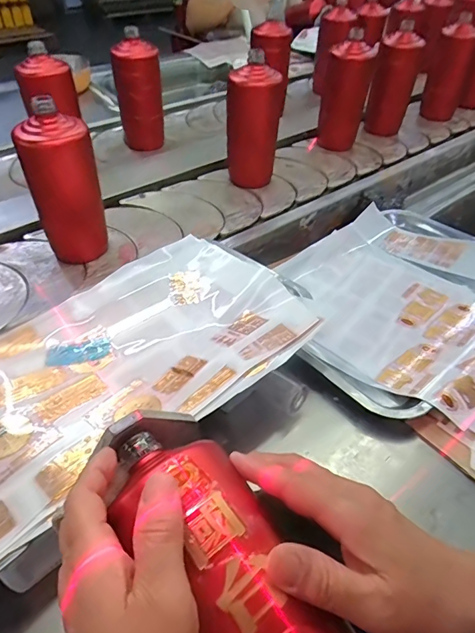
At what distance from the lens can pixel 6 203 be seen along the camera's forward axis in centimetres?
66.6

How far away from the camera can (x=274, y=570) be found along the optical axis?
0.21m

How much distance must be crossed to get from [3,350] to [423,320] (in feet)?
1.53

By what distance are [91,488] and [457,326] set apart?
442 mm

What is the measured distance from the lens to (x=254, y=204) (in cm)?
70.9

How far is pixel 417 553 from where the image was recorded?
0.22 metres

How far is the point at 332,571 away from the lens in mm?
210

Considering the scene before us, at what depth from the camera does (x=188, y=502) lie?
0.23 meters

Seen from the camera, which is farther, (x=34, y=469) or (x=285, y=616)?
(x=34, y=469)

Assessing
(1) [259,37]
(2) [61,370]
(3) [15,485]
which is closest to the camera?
(3) [15,485]

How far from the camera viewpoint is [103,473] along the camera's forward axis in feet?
0.82

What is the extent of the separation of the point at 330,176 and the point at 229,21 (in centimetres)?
108.1

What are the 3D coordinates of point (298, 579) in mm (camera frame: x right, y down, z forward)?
(29, 127, 209)

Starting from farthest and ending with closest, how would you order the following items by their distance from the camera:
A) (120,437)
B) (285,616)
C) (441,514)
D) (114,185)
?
(114,185) > (441,514) > (120,437) > (285,616)

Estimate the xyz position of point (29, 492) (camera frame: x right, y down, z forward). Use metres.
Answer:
(-0.151, 0.127, 0.313)

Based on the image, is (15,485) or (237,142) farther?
(237,142)

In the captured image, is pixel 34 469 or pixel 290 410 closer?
pixel 34 469

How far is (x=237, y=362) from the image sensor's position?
0.39 meters

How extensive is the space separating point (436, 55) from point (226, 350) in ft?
2.83

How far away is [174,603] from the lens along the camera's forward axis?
179 millimetres

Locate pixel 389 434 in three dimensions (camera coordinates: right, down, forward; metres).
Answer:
(0.147, 0.114, 0.419)

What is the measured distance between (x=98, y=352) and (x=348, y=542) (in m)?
0.29

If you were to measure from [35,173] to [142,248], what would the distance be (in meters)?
0.16
